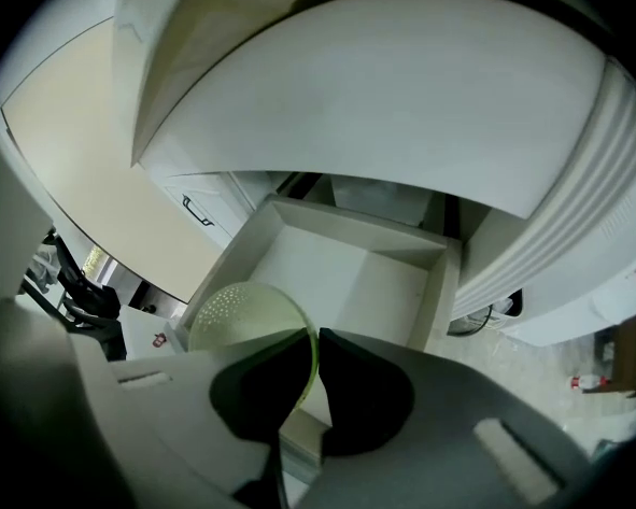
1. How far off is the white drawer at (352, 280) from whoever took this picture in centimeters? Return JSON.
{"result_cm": 20.1}
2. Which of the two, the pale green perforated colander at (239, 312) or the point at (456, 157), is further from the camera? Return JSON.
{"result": "pale green perforated colander at (239, 312)"}
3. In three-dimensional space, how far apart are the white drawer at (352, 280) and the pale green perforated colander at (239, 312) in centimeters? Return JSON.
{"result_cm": 13.3}
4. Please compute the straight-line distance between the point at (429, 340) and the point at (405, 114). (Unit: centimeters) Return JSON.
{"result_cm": 15.4}
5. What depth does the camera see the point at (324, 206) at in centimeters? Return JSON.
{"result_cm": 19.8}
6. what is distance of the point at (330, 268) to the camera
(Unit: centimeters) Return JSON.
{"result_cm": 21.6}
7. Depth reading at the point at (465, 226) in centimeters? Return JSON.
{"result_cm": 15.5}
